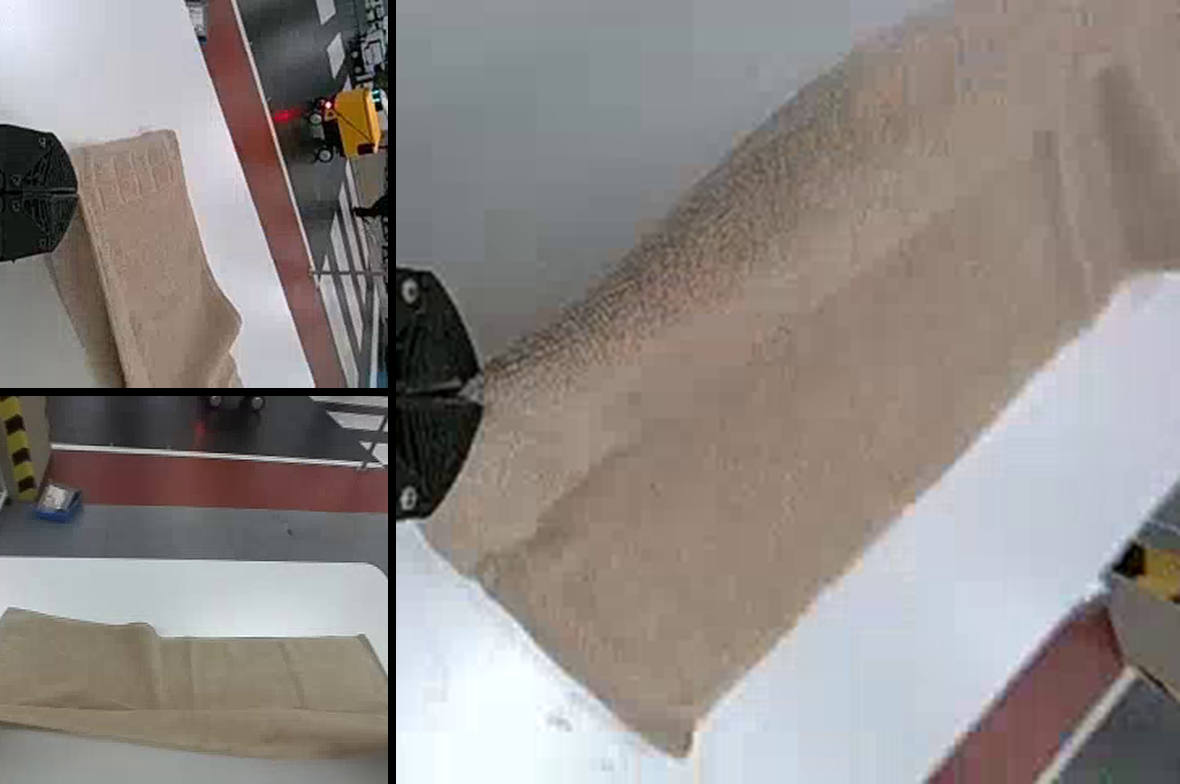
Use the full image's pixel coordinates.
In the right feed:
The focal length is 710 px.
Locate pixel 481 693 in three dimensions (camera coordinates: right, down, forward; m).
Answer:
(-0.139, 0.137, 0.308)

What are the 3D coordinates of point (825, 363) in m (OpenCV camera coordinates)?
(0.019, -0.015, 0.378)

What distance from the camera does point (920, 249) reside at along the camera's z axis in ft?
1.309

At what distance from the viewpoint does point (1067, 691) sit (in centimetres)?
270.3

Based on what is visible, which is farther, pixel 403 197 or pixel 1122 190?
pixel 1122 190

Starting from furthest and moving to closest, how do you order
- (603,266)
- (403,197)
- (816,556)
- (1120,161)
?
(1120,161) → (816,556) → (603,266) → (403,197)

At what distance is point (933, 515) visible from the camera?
1.534 feet

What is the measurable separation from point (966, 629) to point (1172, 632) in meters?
2.233

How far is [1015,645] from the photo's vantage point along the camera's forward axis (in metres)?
0.578

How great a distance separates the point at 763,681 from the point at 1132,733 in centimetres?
343.5

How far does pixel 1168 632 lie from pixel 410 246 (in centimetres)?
268.2

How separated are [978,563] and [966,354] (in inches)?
6.54

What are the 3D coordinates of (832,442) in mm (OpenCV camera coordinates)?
(23, 27, 390)

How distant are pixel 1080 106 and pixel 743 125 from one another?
222 mm

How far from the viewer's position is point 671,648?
1.161 ft

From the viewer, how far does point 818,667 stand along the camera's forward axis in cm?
44.4

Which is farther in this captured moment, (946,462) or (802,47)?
(946,462)

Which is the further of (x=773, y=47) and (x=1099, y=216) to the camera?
(x=1099, y=216)

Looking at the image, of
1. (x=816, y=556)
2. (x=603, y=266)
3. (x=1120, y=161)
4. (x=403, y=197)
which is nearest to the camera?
(x=403, y=197)

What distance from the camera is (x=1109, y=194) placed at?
1.568 feet

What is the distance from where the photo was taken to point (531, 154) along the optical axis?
28.3cm

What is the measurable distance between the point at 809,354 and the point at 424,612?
21.6cm

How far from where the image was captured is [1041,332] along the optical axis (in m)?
0.471
